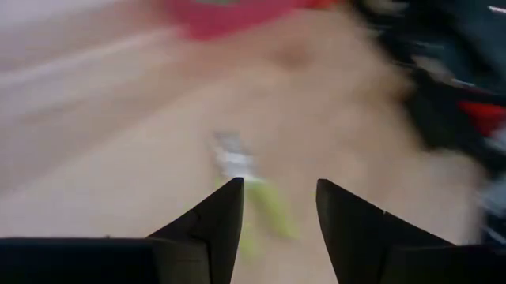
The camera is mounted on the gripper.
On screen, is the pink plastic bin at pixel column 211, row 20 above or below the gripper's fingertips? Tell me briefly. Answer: In the image, the pink plastic bin at pixel column 211, row 20 is above the gripper's fingertips.
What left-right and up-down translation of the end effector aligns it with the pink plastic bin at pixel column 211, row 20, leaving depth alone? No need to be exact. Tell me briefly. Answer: You'd go 0.07 m left and 0.09 m up.
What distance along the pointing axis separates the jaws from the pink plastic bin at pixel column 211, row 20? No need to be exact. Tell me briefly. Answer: Roughly 0.26 m ahead of the tips.
